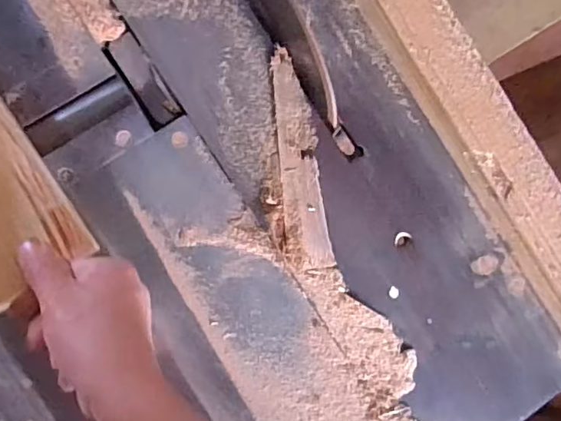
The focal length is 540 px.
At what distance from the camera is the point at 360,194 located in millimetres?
454

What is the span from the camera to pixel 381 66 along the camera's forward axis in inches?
18.12

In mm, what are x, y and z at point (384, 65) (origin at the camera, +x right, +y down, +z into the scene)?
(89, -125, 460)

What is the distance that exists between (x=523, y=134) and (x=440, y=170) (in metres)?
0.072

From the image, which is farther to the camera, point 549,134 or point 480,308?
point 549,134

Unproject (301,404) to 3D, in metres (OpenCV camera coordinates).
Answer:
(0.017, 0.160, 0.443)

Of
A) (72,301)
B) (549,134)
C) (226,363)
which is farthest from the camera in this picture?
(549,134)

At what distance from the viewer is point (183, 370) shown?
432mm

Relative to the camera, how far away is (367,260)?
0.451 metres

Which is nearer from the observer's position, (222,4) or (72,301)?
(72,301)

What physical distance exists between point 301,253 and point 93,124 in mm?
198

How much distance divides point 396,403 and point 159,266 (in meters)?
0.229

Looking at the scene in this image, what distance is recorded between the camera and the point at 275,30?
0.447 meters

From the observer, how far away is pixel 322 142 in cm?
45.1

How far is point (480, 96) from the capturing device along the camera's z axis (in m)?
0.428

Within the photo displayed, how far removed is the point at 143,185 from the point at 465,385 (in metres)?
0.320

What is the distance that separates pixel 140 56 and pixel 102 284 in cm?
20.0

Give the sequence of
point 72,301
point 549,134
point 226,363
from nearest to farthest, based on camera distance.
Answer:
point 72,301 < point 226,363 < point 549,134

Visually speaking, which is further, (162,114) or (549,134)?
(549,134)

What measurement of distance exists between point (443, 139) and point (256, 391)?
0.264 meters

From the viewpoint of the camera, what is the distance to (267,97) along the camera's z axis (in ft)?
1.466

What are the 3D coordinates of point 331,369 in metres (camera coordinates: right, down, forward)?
(0.043, 0.133, 0.447)

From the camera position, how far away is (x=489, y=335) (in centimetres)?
46.0
